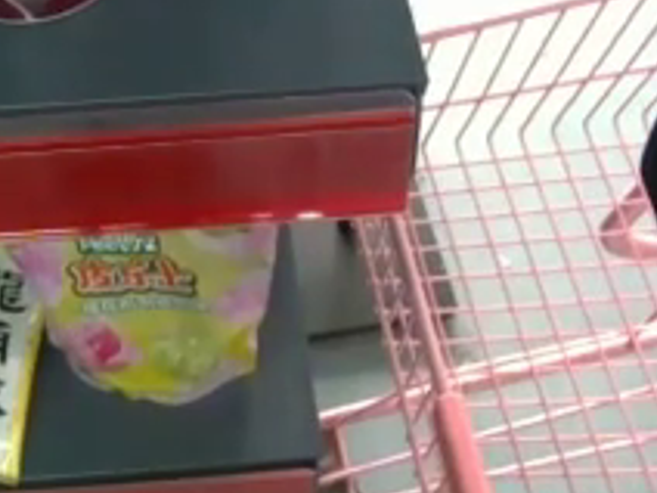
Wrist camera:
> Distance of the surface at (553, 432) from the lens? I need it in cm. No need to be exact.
124 centimetres
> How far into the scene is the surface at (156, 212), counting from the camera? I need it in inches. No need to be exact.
13 inches
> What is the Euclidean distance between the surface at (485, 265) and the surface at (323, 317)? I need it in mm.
214 millimetres
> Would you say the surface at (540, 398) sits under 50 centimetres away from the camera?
no
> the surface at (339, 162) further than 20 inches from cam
no
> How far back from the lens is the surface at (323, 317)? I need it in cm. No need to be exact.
128 centimetres
